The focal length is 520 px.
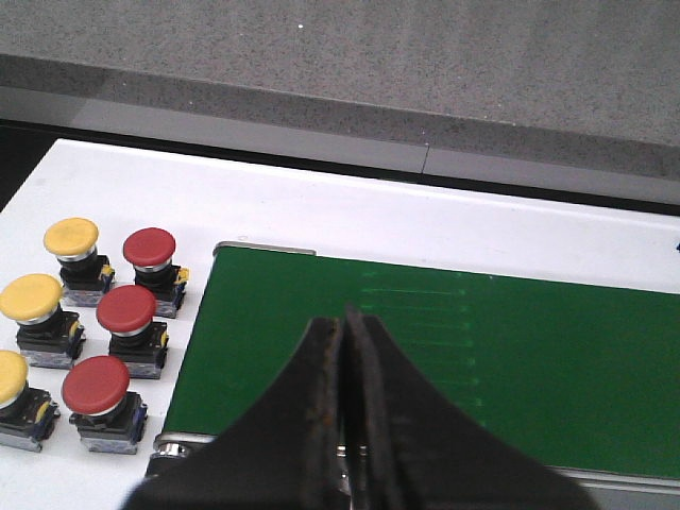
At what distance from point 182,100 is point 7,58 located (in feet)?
0.57

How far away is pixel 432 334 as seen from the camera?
373mm

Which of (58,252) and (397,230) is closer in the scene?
(58,252)

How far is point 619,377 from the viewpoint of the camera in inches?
14.28

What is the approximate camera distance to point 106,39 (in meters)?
0.56

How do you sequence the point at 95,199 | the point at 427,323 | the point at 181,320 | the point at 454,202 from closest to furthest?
the point at 427,323, the point at 181,320, the point at 95,199, the point at 454,202

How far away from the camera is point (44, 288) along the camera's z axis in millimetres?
361

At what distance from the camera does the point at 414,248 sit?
0.53 metres

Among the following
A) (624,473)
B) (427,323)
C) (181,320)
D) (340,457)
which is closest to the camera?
(340,457)

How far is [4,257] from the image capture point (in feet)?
1.53

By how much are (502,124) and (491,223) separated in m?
0.10

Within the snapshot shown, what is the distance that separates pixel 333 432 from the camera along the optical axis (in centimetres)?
7.1

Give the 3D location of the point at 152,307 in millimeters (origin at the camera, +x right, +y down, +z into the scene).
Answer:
(-130, 53, 362)

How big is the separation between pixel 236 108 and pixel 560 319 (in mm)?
370

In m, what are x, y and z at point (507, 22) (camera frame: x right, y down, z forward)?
(0.222, -0.279, 0.702)

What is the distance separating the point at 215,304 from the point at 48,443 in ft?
0.49

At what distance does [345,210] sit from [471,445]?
1.621ft

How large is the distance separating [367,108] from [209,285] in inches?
9.91

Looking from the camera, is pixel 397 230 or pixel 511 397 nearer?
pixel 511 397

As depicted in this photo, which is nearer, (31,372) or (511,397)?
(511,397)

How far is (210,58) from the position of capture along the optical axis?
1.827 feet

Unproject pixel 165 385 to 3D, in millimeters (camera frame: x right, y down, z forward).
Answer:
(-135, 118, 402)

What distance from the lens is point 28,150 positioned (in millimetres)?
585
